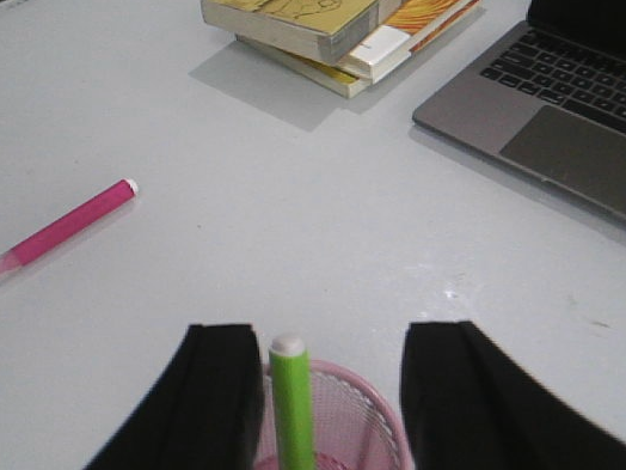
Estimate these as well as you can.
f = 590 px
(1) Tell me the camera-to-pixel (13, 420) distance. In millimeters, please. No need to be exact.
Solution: Approximately 342 millimeters.
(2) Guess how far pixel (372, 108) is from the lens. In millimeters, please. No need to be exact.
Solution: Roughly 527 millimeters.
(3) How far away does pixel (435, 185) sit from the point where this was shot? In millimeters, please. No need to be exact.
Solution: Estimated at 461 millimeters.
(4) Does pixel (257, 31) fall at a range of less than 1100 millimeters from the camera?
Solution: Yes
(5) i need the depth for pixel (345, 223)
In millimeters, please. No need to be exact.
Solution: That's 437 millimeters.
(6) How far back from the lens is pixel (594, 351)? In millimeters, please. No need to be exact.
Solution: It's roughly 367 millimeters from the lens.
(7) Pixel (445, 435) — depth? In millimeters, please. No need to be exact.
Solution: The depth is 86 millimeters.
